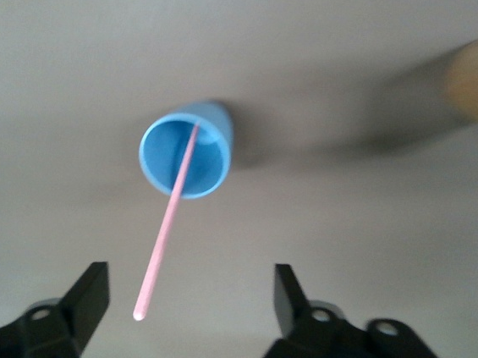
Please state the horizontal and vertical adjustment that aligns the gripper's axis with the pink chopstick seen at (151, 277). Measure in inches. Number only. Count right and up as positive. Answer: [-1.3, -1.2]
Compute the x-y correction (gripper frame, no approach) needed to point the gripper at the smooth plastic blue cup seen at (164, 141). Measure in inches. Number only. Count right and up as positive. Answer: [-1.6, 2.1]
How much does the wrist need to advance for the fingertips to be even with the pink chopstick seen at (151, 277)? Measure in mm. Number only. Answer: 56
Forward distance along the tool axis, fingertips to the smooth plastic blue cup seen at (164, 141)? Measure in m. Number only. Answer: 0.181
